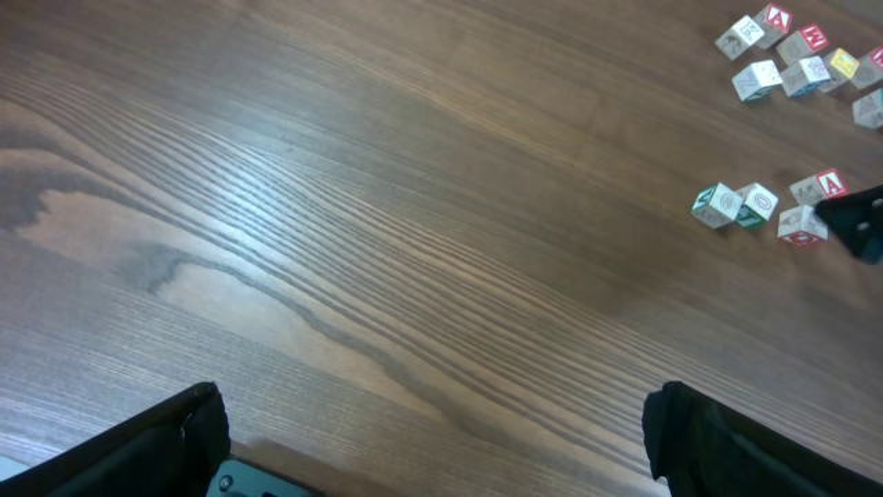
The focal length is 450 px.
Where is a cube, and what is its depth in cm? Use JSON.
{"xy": [715, 206], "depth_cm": 43.6}
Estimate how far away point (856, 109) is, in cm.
53.0
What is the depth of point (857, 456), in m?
0.426
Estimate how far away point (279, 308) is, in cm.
38.2
